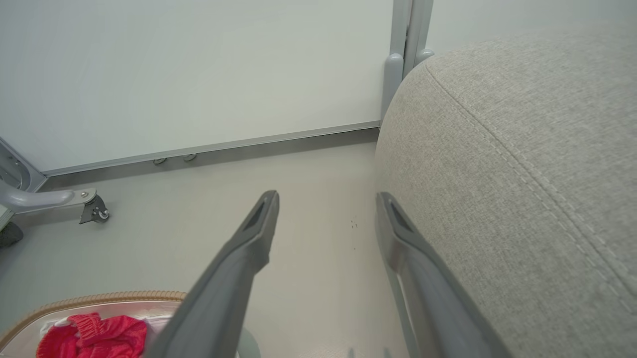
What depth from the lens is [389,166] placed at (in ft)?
0.976

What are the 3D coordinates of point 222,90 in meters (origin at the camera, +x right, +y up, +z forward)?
(-0.213, 0.197, 0.545)

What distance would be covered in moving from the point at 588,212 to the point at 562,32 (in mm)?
213

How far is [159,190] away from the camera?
0.657 meters

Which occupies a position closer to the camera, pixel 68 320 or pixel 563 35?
pixel 563 35

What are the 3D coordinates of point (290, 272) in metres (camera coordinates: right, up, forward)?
(-0.051, -0.176, 0.458)

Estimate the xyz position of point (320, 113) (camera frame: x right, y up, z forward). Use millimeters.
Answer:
(5, 161, 607)

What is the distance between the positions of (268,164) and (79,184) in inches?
23.34

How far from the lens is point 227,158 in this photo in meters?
0.717

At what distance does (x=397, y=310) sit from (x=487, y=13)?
59.8 cm

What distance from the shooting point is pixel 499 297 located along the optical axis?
0.460ft

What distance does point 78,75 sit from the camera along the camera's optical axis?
487 millimetres

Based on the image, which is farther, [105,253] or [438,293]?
[105,253]

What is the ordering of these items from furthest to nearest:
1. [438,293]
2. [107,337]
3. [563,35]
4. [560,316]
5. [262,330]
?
1. [262,330]
2. [107,337]
3. [563,35]
4. [560,316]
5. [438,293]

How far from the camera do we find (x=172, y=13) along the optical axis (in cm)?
43.4

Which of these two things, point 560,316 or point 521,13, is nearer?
point 560,316

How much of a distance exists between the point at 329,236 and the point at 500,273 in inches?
14.68

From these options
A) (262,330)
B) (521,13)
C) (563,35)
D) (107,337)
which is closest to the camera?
(563,35)

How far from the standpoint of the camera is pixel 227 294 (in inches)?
2.57

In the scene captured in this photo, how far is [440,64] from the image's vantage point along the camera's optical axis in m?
0.256

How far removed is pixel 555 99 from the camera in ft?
0.529

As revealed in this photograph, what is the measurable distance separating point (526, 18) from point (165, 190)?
0.939 meters

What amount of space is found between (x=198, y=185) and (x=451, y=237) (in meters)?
0.629
